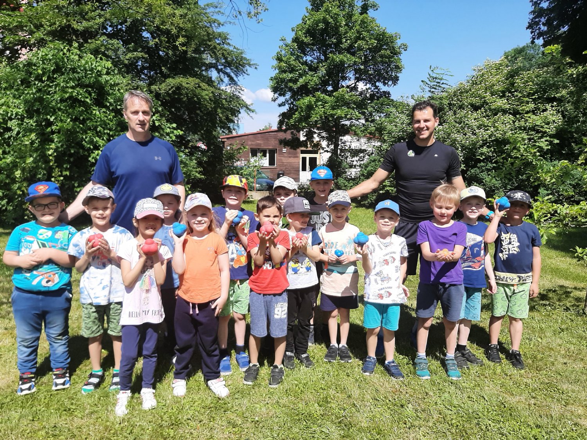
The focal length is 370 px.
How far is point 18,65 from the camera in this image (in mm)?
11188

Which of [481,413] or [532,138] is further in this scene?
[532,138]

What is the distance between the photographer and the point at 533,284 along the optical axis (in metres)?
4.21

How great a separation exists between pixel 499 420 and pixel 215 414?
2.48 m

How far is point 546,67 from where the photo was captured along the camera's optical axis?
63.3 feet

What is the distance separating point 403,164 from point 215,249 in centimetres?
235

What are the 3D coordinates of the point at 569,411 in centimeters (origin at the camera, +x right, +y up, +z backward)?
(250, -174, -339)

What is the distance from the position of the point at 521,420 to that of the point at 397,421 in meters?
1.08

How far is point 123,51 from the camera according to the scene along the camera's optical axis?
14516 mm

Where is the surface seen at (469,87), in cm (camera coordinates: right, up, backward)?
(873, 657, -1856)

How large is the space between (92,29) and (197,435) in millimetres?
15177

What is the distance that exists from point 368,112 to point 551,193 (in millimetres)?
12209

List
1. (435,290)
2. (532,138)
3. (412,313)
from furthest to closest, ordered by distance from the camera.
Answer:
(532,138) > (412,313) > (435,290)

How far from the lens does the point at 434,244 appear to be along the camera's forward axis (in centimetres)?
382

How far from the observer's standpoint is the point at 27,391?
11.7 feet

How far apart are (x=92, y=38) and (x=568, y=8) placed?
64.1 feet

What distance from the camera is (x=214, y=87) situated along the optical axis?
17828 mm

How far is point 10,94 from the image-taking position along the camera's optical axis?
11.3 meters

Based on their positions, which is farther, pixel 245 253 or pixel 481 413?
pixel 245 253

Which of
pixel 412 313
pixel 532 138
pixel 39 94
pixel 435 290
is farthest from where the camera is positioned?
pixel 532 138

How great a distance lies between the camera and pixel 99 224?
3486 millimetres

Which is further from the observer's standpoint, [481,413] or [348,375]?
[348,375]

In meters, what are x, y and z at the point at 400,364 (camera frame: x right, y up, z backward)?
(1.21, -1.64, -4.24)
